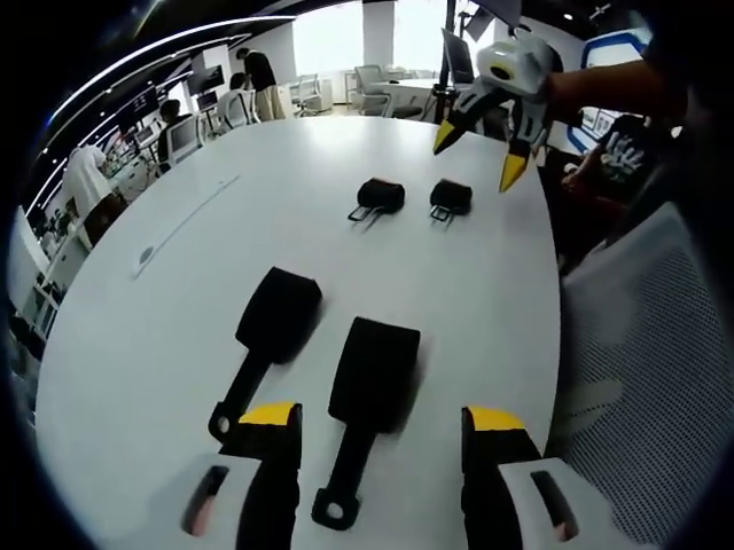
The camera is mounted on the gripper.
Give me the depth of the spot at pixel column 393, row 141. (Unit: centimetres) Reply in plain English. From where the picture was taken, the spot at pixel column 393, row 141 is about 45.2 cm away.
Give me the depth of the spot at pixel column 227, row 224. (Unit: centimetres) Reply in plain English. From where the picture was taken, the spot at pixel column 227, row 224 is about 29.3 cm away.
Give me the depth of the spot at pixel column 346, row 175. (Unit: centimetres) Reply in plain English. From where the picture was taken, the spot at pixel column 346, row 175 is about 35.1 cm away.
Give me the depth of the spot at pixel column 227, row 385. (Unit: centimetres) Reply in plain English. From where the picture was taken, the spot at pixel column 227, row 385 is about 16.5 cm away.
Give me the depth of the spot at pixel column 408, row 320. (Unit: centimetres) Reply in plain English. From where the picture was taken, the spot at pixel column 408, row 320 is about 20.3 cm away.
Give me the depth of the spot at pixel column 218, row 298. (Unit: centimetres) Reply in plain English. From where the picture was taken, the spot at pixel column 218, row 298 is about 21.8 cm away.
